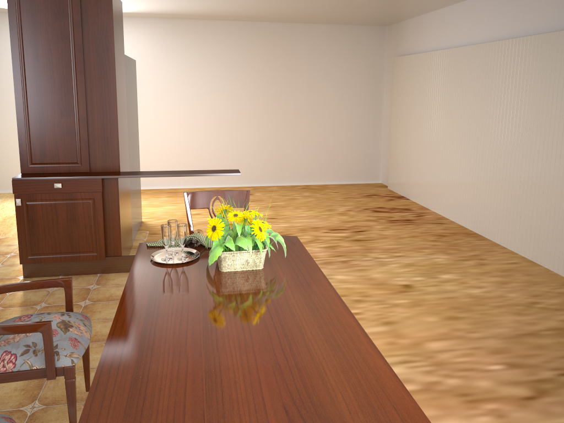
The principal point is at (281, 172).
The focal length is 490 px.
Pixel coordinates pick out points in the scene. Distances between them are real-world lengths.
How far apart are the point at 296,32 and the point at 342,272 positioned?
173 inches

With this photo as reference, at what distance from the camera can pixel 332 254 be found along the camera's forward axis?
14.5 feet

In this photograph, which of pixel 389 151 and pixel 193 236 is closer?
pixel 193 236

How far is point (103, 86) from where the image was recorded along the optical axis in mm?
3759

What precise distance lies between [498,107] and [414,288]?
7.00 ft

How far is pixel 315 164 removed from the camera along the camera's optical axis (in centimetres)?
766

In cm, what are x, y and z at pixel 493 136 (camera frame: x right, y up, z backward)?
(208, 36, -479)

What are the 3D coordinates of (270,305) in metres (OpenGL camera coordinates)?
(-0.04, -0.43, -1.59)

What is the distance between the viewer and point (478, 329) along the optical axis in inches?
119

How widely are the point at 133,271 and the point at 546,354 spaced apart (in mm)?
2335

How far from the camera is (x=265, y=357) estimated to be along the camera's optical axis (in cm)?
128

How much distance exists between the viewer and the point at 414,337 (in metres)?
2.92

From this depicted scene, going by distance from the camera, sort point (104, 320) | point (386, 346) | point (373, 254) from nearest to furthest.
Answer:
point (386, 346) < point (104, 320) < point (373, 254)

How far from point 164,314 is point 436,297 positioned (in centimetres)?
251

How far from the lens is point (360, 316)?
3186 mm

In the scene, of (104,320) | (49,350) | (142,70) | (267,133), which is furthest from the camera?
(267,133)

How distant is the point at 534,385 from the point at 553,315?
95 cm

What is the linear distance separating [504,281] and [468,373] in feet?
4.87

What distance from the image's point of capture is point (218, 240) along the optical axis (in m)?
1.87

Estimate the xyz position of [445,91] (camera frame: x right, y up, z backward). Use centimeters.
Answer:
(191, 94, -568)

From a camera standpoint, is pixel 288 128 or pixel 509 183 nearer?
pixel 509 183

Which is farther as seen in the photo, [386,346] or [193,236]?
[386,346]

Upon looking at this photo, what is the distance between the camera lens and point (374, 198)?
22.0ft
